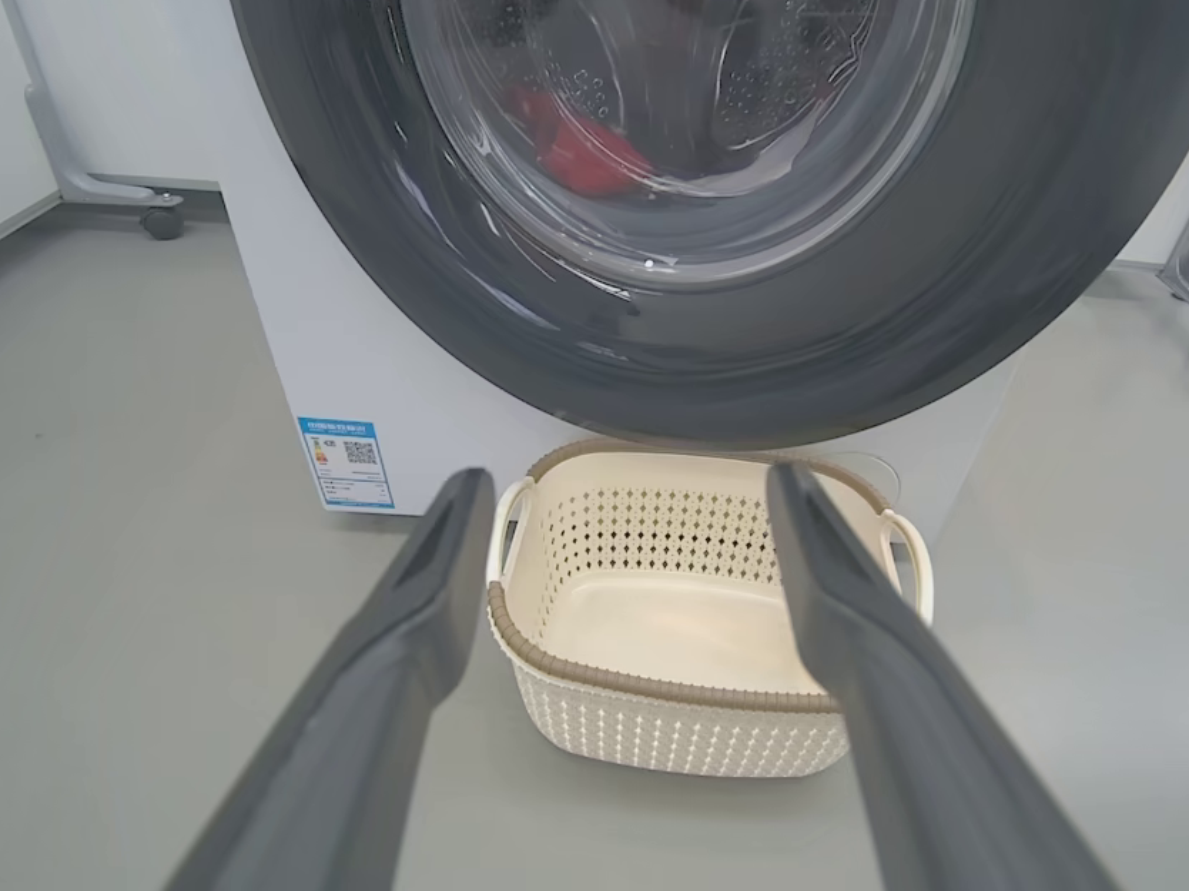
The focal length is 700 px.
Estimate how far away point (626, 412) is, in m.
0.423
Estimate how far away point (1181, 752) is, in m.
0.497
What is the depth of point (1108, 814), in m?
0.457
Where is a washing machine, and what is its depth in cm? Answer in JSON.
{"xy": [696, 137], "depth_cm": 47.5}
